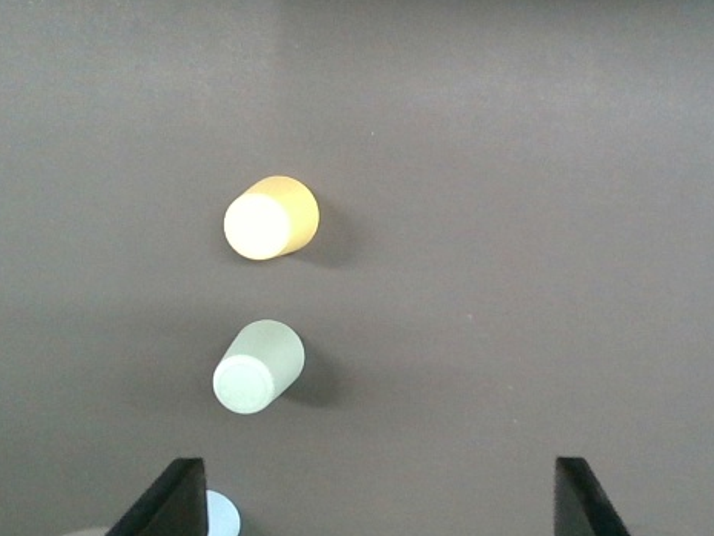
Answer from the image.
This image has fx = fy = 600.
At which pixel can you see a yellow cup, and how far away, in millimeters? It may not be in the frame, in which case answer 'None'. [267, 218], 507mm
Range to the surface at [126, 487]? Around 673mm.
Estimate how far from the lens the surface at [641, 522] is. Around 609mm.
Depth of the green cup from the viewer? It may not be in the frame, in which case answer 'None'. Around 540mm.
